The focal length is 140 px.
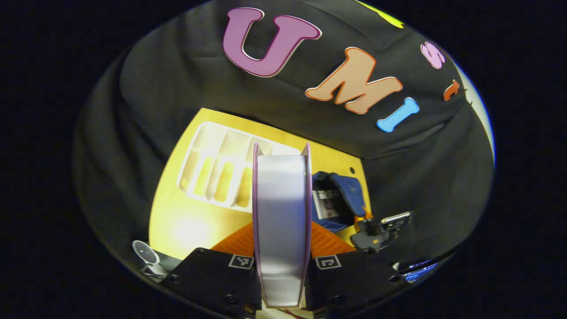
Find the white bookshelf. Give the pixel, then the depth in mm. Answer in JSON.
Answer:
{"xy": [217, 170], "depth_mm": 495}

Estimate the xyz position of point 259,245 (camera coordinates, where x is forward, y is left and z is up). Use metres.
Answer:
(0.083, 0.017, -0.065)

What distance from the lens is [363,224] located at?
1.293ft

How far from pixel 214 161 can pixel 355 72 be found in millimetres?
599

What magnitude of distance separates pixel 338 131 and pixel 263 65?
501 mm

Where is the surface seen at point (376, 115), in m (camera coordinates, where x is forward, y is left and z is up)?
(0.485, -0.396, 0.232)

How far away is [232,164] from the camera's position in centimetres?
53.8

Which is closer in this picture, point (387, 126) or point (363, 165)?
point (387, 126)

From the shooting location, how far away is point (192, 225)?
14.26 inches

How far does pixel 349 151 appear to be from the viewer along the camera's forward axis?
0.84 m

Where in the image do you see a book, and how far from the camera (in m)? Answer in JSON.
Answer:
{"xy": [281, 221], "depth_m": 0.088}

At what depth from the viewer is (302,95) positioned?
1.484 ft

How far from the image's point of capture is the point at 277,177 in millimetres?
96

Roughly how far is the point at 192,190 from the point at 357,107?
0.71 metres

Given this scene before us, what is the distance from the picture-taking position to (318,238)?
0.312ft

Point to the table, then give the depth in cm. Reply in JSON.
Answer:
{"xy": [186, 221], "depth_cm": 35.7}

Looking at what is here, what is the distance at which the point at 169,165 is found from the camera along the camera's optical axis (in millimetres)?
410

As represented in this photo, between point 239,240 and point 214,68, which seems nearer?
point 239,240

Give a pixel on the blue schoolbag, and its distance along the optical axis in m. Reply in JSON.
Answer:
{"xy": [339, 199], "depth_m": 0.631}

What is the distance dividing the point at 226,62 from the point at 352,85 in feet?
1.34

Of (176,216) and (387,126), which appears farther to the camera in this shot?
(387,126)
